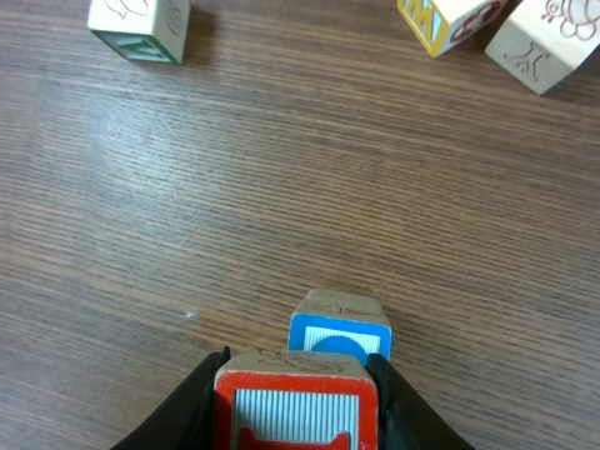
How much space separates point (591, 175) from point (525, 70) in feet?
0.171

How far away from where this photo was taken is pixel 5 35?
0.205 metres

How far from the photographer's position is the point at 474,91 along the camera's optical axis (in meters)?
0.176

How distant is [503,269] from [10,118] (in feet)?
0.810

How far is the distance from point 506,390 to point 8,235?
245 millimetres

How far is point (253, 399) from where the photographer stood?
0.078 meters

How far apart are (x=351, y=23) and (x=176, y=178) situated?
108 millimetres

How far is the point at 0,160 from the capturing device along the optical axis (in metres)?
0.203

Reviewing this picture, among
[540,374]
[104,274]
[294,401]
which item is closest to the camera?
[294,401]

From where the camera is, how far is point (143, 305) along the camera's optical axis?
0.191 meters

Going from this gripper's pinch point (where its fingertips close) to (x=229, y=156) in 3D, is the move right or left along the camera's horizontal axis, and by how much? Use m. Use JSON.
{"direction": "left", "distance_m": 0.032}

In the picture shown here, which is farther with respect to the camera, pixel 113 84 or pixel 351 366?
pixel 113 84

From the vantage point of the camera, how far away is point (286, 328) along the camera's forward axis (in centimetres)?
18.3

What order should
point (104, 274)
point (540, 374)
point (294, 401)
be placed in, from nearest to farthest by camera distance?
point (294, 401)
point (540, 374)
point (104, 274)

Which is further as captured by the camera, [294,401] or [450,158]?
[450,158]

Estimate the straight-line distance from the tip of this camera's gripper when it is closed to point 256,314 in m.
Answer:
0.092

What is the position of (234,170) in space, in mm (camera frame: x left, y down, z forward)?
(30, -25, 188)

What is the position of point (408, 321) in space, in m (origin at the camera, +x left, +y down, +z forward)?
(-0.047, 0.042, 0.176)

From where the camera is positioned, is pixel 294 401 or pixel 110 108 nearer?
pixel 294 401

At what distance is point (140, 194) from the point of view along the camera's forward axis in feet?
0.634

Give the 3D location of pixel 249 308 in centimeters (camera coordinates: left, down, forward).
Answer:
(2.3, 3.8, 18.5)

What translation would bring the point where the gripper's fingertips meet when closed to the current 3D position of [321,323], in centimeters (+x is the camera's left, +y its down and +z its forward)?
(-0.8, -0.5, 2.7)

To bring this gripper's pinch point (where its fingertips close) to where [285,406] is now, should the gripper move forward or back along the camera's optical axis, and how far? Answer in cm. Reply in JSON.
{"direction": "back", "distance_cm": 1.7}

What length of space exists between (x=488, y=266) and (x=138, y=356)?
0.538 ft

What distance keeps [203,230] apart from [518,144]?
14.4cm

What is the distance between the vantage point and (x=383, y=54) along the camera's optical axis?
7.13 inches

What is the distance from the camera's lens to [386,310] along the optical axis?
177 mm
